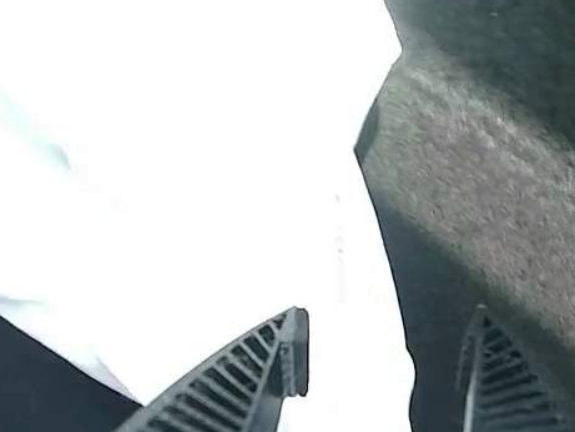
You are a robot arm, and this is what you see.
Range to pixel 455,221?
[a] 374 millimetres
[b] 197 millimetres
b

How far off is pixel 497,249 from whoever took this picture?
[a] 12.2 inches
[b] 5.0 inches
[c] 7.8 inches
c

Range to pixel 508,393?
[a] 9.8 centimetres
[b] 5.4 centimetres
a

